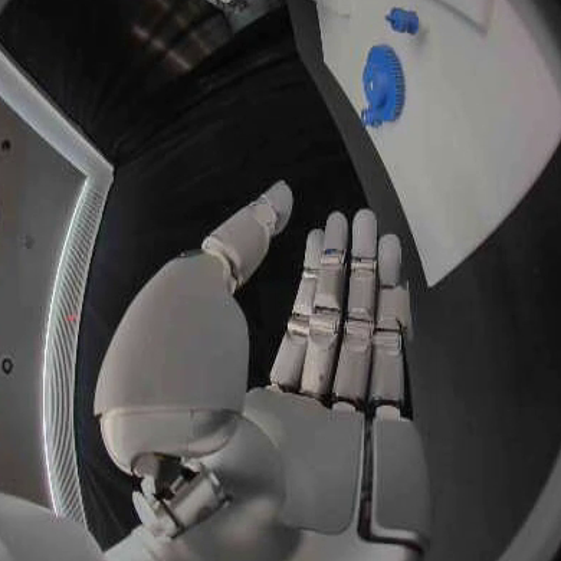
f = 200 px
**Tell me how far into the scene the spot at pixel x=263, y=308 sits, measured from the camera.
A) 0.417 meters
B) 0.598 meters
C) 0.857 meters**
B) 0.598 meters

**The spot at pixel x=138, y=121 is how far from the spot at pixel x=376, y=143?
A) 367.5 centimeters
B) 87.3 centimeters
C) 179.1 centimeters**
C) 179.1 centimeters

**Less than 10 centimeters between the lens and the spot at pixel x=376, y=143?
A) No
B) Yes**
A) No

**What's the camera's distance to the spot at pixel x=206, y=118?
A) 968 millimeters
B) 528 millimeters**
A) 968 millimeters

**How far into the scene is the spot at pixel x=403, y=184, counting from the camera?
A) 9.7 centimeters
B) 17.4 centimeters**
B) 17.4 centimeters

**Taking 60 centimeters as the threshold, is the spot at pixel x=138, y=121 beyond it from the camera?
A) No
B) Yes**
B) Yes

